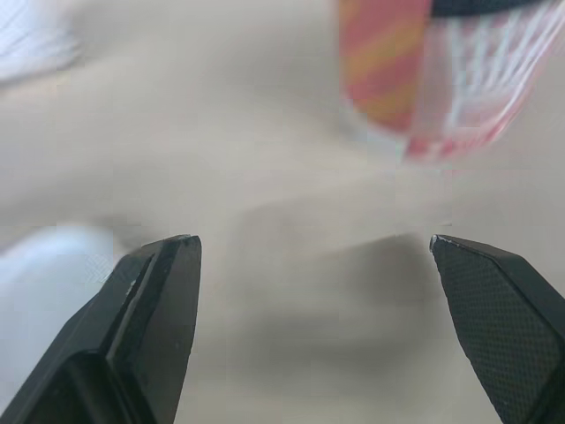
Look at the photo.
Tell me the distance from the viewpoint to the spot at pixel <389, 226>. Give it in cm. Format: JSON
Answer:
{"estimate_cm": 10.9}
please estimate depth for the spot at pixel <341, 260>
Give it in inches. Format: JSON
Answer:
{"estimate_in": 4.2}
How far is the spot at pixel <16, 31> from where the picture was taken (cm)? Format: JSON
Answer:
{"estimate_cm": 18.3}
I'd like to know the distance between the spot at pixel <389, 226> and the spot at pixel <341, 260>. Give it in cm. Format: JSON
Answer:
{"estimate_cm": 1.9}
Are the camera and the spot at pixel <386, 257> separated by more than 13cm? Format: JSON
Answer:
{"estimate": false}
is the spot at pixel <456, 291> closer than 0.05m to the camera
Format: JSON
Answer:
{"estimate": false}
